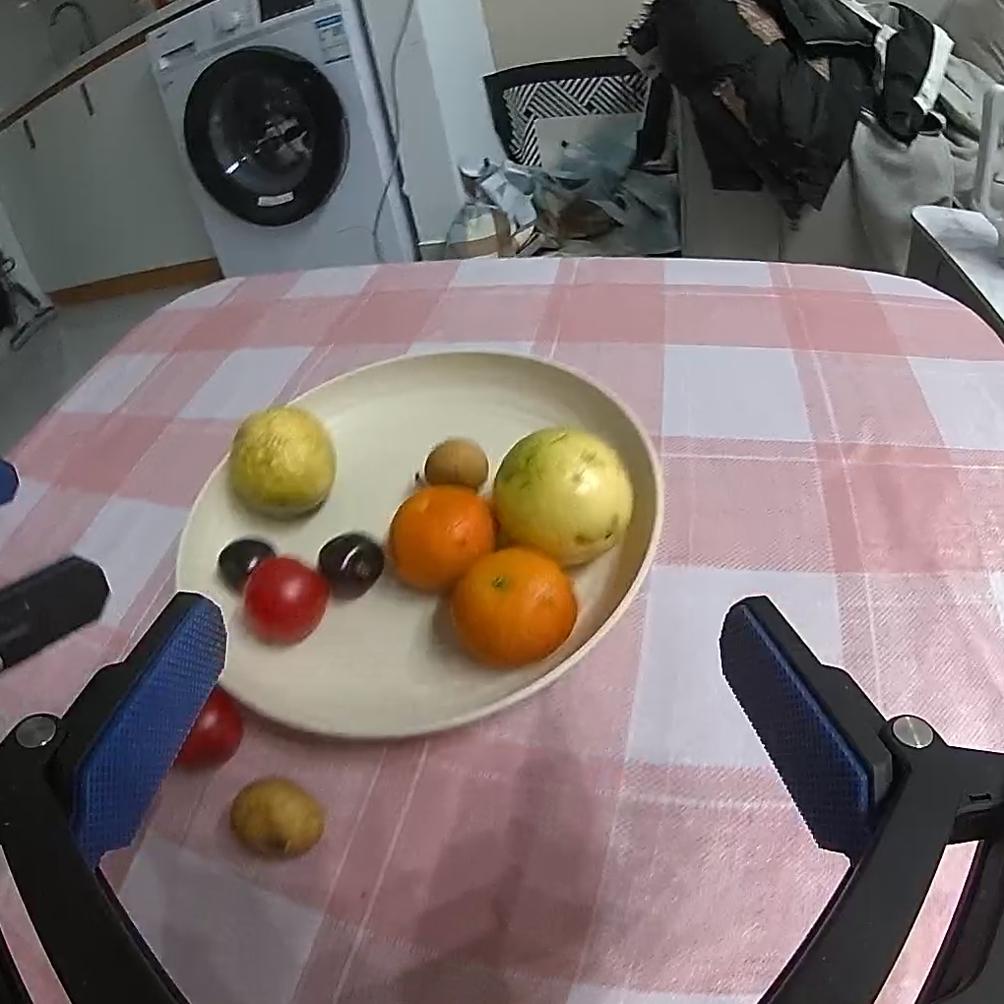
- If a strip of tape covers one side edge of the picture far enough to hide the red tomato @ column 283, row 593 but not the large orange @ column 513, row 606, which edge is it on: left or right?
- Left.
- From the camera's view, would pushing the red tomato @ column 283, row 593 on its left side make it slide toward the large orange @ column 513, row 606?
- Yes.
